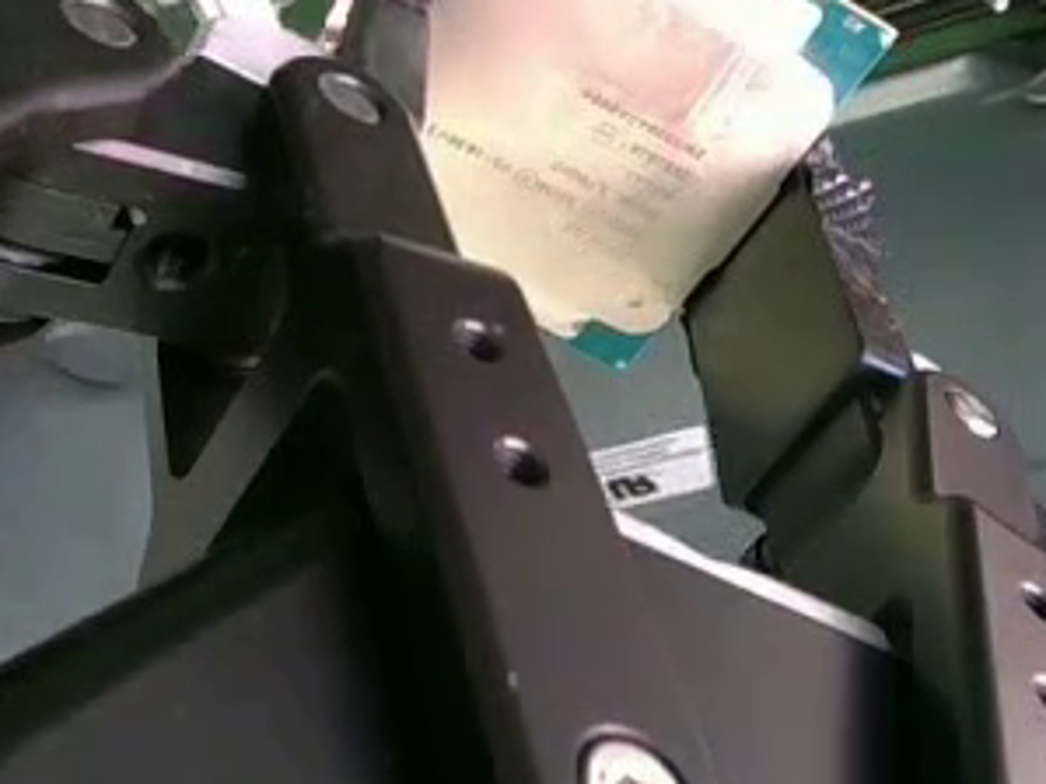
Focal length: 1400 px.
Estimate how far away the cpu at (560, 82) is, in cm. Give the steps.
Real size ≈ 4.2 cm
Edges: (430, 4), (763, 204)
Size in the image = sqrt((763 - 430)^2 + (204 - 4)^2) = 388 px
Depth = focal length * real size / size in the image = 1400 * 4.2 / 388 = 15.2 cm
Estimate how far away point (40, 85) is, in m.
0.09
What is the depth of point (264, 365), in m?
0.10
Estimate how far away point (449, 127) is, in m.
0.14
